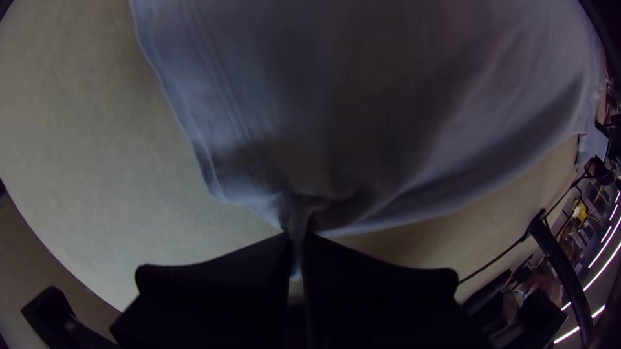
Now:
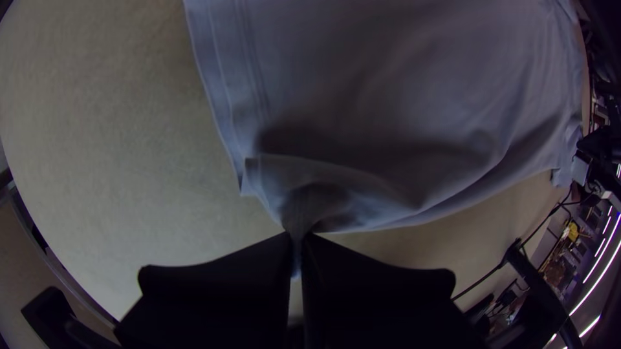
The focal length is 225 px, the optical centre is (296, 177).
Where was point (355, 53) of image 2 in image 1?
out of view
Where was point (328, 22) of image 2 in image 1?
out of view
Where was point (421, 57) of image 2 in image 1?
out of view
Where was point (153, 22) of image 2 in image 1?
out of view
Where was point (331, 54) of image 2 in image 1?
out of view
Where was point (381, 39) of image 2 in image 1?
out of view
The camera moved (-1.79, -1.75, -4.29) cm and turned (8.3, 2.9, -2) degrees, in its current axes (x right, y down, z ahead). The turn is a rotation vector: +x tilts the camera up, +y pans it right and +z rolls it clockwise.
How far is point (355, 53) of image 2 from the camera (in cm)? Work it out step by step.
Match in image 1: out of view, so can't triangulate
Depth: about 9.3 cm
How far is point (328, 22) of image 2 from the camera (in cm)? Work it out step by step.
Match in image 1: out of view, so can't triangulate
Depth: about 8.4 cm
